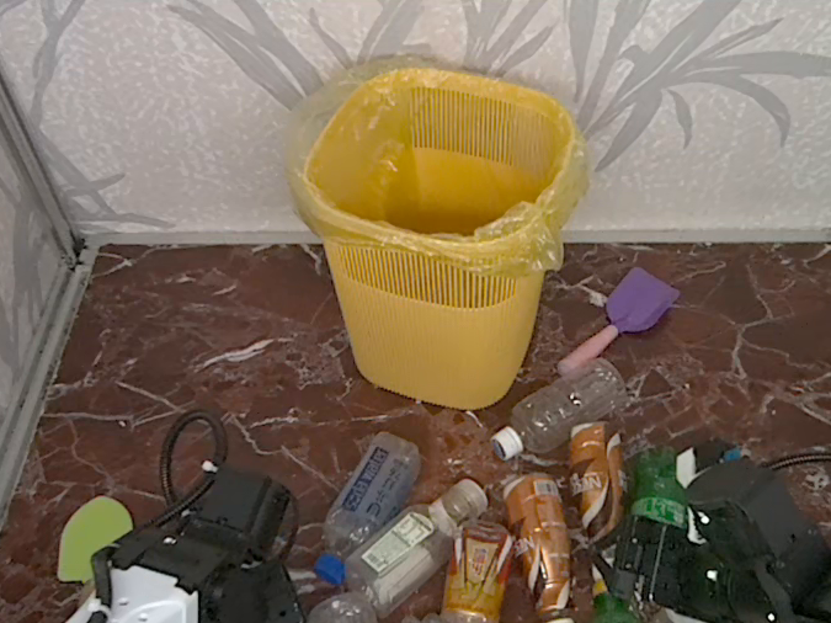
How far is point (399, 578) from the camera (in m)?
0.875
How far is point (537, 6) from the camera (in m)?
1.031
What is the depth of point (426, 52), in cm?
106.9
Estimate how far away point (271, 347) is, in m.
1.126
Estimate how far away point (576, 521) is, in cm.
95.2
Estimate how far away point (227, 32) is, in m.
1.045
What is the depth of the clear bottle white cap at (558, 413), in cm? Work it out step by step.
True size ≈ 17.5 cm
Edge pixels: (492, 448), (624, 378)
Size in pixels = √((624 - 492)² + (448 - 378)²) = 149 px
Focal length ≈ 910 px
Depth = focal length × true size / size in pixels = 910 × 17.5 / 149 = 106.9 cm
